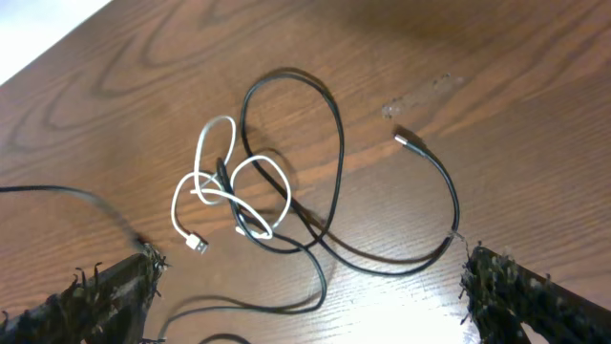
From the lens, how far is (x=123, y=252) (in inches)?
16.79

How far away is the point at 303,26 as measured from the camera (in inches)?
13.39

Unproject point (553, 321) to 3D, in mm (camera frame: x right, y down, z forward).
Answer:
(50, 30, 61)

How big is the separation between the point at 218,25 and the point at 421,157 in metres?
0.28

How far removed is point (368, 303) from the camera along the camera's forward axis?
0.33 metres

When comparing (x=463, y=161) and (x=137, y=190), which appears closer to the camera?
(x=463, y=161)

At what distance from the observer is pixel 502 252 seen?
11.27 inches

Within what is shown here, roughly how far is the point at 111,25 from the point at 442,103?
44.0 centimetres

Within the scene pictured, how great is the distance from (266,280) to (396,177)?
0.19 metres

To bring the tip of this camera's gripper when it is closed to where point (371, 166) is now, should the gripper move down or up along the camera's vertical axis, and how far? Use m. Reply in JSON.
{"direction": "up", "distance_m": 0.039}

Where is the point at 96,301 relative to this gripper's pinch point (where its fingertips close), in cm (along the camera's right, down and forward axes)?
(-4.6, -0.6, -2.7)

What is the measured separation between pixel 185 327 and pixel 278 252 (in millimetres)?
170

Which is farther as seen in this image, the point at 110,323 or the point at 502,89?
the point at 502,89

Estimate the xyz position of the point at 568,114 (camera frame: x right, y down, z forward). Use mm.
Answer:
(233, -49, 269)

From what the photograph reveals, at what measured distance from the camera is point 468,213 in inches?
11.58

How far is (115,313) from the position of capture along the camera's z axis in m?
0.07

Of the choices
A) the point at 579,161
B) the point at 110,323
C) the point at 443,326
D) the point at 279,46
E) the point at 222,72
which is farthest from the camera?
the point at 222,72

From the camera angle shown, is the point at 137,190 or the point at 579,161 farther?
the point at 137,190

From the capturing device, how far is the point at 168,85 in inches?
15.62

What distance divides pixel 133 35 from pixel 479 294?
1.575ft

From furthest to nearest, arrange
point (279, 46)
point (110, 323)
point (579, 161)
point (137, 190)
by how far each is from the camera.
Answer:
point (137, 190) → point (279, 46) → point (579, 161) → point (110, 323)

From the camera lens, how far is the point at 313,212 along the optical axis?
1.120ft

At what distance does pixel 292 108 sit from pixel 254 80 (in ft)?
0.19

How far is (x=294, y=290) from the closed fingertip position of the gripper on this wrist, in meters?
0.28

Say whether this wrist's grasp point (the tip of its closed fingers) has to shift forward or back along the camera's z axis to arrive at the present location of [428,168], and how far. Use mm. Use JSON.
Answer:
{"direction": "forward", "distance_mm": 210}

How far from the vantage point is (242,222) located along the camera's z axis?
360 mm

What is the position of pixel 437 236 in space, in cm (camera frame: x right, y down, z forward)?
(13.3, 6.5, 30.3)
